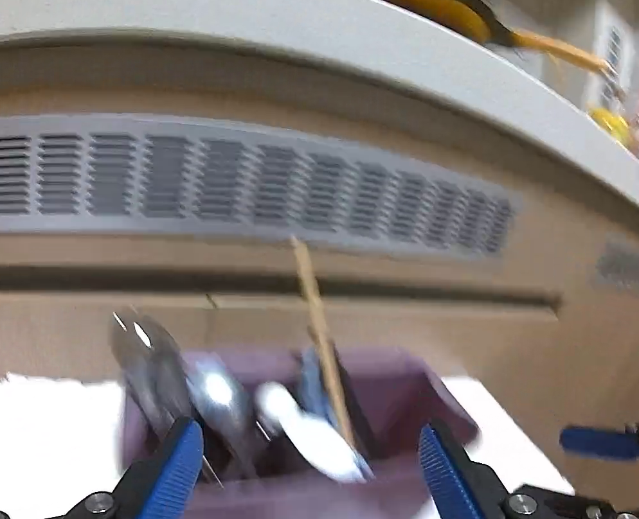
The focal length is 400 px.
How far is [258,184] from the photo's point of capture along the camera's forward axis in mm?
262

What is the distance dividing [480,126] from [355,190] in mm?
127

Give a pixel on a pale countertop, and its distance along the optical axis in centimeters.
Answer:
(115, 4), 16.5 centimeters

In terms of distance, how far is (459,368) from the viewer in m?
0.41

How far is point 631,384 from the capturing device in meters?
0.63

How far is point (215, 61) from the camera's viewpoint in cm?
22.1

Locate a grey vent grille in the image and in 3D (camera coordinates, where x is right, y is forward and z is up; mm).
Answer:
(190, 185), at (-83, 247, 50)

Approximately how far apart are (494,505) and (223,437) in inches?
5.95

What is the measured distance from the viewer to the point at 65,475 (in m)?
0.20

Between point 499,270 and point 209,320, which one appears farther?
point 499,270

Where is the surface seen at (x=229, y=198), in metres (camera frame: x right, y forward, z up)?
(-0.060, 0.259, 0.042)

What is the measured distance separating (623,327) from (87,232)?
2.557 ft

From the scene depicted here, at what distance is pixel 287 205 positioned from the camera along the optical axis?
0.28 metres

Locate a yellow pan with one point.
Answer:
(435, 4)

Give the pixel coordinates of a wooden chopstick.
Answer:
(317, 326)

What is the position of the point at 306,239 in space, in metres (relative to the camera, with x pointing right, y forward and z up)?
(-0.009, 0.291, 0.014)

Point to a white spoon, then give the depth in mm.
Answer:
(308, 430), 169 mm

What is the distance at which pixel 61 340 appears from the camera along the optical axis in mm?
253

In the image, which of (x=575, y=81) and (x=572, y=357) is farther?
(x=575, y=81)

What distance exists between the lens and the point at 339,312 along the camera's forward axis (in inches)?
12.95

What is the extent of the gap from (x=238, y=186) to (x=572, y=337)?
0.51 metres
